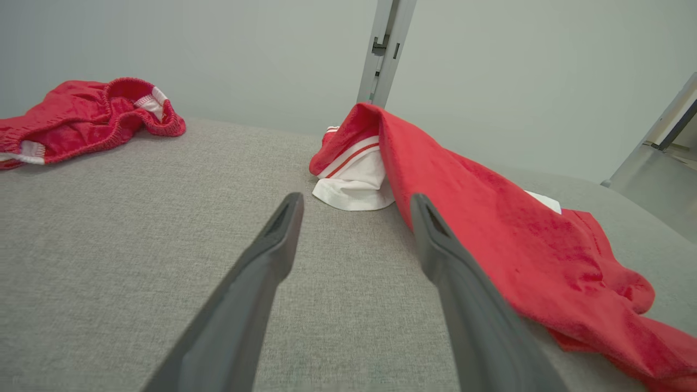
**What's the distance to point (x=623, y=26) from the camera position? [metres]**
0.652

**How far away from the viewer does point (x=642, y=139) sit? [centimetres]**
87.1

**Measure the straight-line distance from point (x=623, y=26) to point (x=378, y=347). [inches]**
39.7

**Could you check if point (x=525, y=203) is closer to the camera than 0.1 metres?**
No

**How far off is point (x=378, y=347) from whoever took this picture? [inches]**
6.8

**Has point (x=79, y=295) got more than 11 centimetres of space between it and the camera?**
Yes

